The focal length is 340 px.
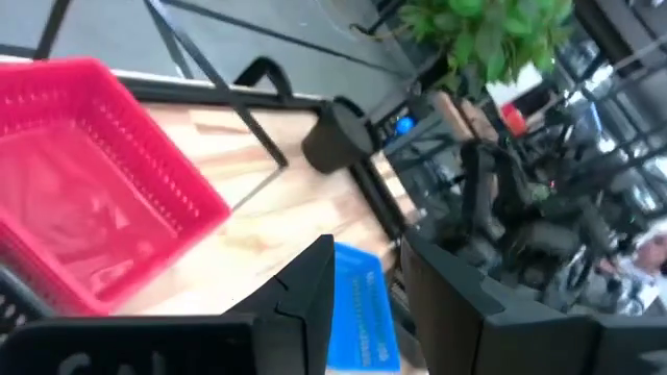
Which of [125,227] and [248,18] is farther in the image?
[248,18]

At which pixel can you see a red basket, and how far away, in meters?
(83, 177), 0.258 meters

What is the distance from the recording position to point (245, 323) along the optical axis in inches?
1.38

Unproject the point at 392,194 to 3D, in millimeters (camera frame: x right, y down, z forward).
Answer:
(130, 8, 787)

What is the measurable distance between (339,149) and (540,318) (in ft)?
1.71

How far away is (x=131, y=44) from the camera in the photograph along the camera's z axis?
5.111 feet

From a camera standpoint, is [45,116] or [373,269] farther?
[373,269]

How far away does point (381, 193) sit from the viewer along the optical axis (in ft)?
2.37

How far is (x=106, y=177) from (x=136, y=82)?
0.18 metres

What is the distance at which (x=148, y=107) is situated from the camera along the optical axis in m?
0.41

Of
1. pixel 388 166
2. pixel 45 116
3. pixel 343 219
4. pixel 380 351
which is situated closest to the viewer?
pixel 45 116

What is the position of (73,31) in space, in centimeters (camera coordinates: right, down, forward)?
(-107.2, -64.9, 136.0)

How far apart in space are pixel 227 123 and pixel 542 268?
476 mm

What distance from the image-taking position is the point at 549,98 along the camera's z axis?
2470mm

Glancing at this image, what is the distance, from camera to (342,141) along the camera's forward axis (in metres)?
0.56

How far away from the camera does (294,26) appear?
303.7 centimetres

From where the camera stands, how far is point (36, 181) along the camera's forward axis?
0.23 metres

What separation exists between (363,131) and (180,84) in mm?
299
